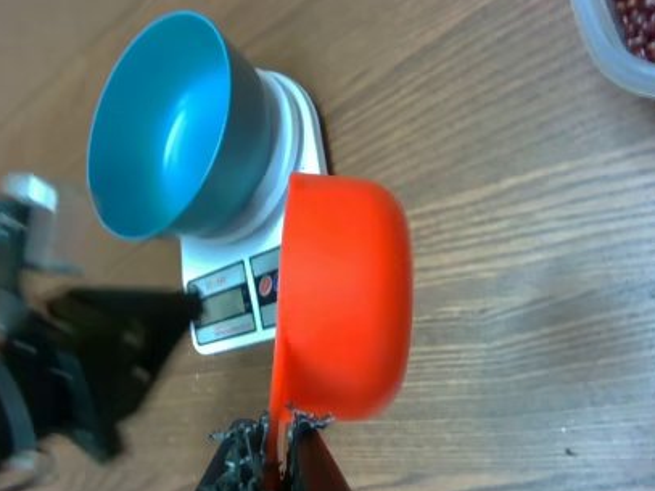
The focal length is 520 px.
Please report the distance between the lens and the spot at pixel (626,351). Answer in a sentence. That's 26.5 centimetres.
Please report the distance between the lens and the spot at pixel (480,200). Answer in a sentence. That's 32.3 centimetres.
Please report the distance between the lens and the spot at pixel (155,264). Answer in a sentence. That's 50.0 centimetres.
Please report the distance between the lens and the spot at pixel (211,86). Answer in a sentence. That's 41.7 centimetres.
